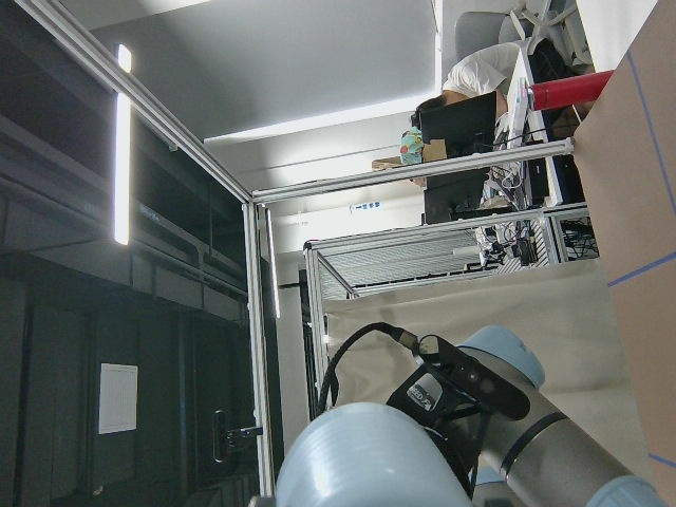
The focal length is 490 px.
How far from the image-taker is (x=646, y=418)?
109.7cm

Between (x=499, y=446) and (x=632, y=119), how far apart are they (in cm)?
85.7

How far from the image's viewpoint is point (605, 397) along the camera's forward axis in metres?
1.650

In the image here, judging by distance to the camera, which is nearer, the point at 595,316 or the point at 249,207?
the point at 249,207

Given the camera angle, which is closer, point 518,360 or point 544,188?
point 518,360

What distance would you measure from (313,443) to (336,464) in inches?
0.93

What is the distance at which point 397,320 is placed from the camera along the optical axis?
1858 millimetres

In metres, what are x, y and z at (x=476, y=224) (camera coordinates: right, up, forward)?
(0.554, 0.111, 1.967)

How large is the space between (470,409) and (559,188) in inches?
66.76

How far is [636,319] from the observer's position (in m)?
1.077

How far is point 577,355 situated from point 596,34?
3.403 feet

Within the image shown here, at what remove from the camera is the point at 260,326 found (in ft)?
4.398

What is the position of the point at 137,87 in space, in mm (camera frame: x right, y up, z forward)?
(-360, 295, 872)

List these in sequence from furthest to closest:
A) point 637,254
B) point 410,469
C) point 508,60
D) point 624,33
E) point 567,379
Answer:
1. point 508,60
2. point 567,379
3. point 624,33
4. point 637,254
5. point 410,469

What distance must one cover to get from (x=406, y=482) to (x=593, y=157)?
3.952ft

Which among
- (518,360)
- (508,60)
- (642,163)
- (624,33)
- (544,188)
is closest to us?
(518,360)

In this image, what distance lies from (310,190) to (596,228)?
760mm

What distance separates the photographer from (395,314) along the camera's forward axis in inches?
73.46

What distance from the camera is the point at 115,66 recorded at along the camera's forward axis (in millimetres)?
812

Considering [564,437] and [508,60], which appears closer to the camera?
[564,437]

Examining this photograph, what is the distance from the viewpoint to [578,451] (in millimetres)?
340

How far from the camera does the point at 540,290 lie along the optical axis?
5.842 feet

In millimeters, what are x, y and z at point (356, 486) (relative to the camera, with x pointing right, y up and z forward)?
(6, -87, 180)
